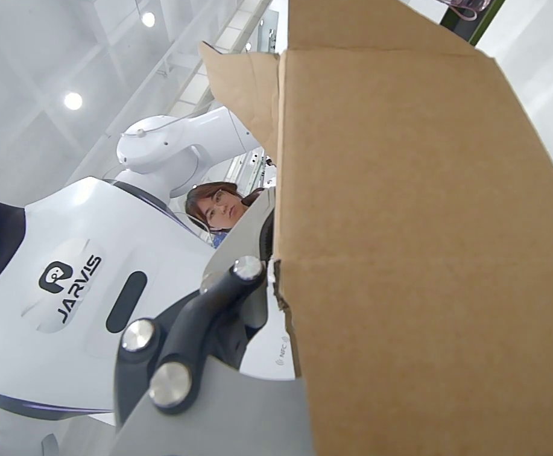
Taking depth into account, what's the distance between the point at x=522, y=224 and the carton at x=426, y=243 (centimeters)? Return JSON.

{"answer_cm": 2.5}

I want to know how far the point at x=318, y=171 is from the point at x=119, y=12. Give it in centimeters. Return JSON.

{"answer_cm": 553.9}

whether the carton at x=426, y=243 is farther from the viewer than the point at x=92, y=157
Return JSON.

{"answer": false}

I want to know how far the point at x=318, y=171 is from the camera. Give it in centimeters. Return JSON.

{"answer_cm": 7.2}

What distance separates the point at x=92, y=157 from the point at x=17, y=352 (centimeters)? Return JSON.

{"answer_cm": 497.9}

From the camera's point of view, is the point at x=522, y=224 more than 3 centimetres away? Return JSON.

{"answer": true}

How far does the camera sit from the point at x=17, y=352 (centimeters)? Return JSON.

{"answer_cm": 30.7}

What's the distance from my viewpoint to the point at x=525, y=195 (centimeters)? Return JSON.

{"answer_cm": 6.5}

